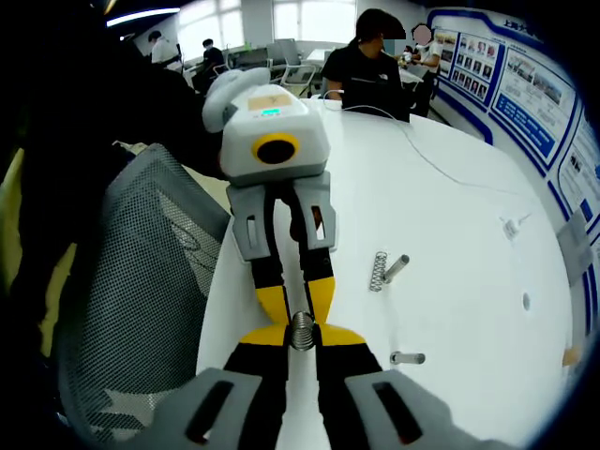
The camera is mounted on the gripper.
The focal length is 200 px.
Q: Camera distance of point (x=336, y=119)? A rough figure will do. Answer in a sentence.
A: Point (x=336, y=119) sits 48 cm from the camera.
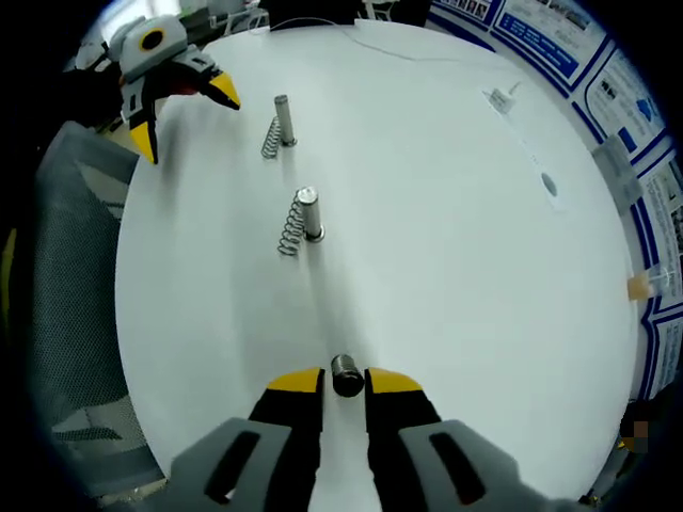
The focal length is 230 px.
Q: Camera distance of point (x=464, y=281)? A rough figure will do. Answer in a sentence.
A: Point (x=464, y=281) sits 17 cm from the camera.
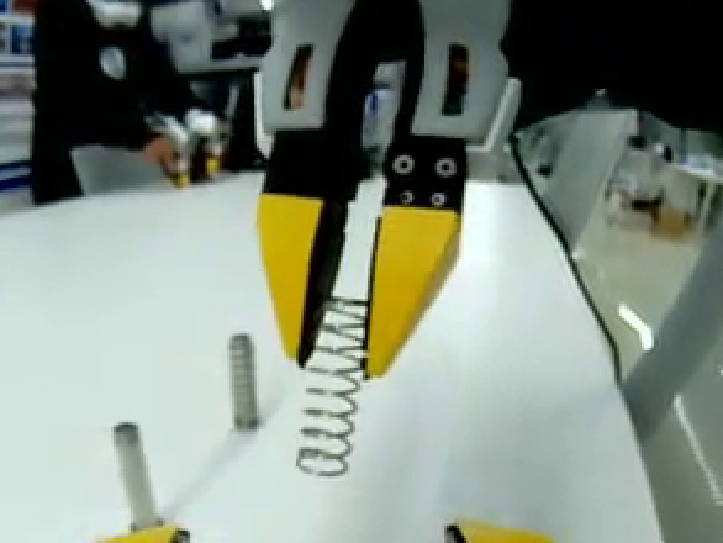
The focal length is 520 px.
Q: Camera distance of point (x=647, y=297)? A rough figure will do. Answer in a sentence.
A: Point (x=647, y=297) sits 275 cm from the camera.
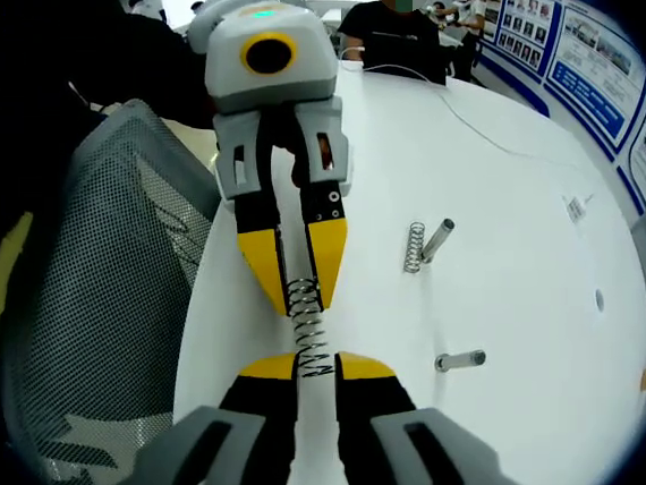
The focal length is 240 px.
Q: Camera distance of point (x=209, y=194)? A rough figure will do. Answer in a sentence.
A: Point (x=209, y=194) sits 26 cm from the camera.
